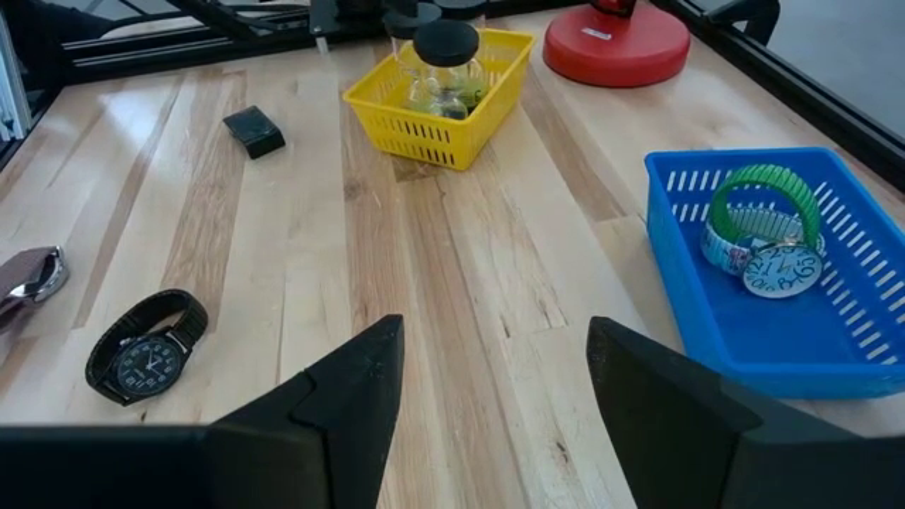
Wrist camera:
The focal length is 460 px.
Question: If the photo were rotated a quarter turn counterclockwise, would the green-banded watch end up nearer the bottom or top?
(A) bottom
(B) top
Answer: B

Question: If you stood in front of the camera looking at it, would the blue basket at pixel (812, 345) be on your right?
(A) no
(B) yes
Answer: A

